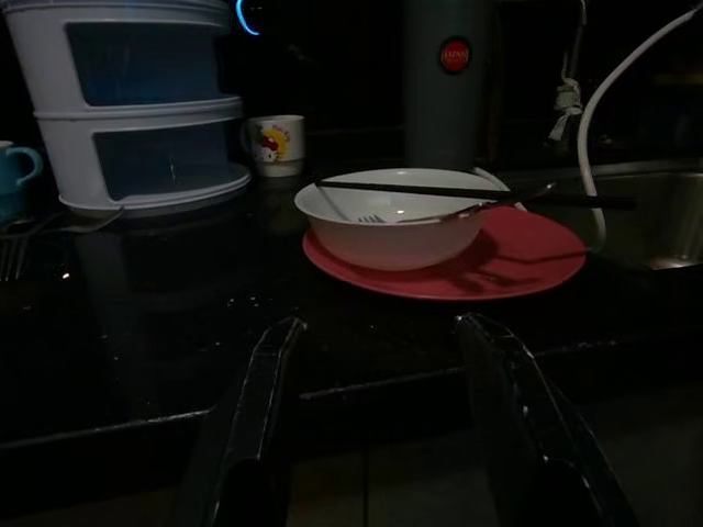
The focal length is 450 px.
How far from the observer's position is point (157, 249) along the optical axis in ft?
1.362

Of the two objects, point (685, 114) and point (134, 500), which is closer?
point (134, 500)

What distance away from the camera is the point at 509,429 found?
76mm

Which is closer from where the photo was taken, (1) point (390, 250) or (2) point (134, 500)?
(2) point (134, 500)

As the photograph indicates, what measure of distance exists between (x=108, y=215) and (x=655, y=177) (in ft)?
2.712

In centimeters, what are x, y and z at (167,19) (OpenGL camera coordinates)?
(-19.1, 24.6, -45.0)

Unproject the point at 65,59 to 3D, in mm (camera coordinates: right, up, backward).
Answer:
(-284, 197, -434)

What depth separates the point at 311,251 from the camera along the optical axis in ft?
1.128

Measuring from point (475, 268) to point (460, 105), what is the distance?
0.365m

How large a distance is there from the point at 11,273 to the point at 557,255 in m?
0.437

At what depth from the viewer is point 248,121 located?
645mm

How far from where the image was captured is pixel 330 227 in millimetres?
307

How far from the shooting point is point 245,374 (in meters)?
0.082

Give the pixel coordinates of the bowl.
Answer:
(395,224)

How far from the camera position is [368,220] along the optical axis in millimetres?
396

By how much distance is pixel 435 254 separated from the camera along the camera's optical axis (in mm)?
304

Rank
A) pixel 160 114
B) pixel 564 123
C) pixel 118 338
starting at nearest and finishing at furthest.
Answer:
pixel 118 338 < pixel 160 114 < pixel 564 123

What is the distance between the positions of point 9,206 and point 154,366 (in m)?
0.416
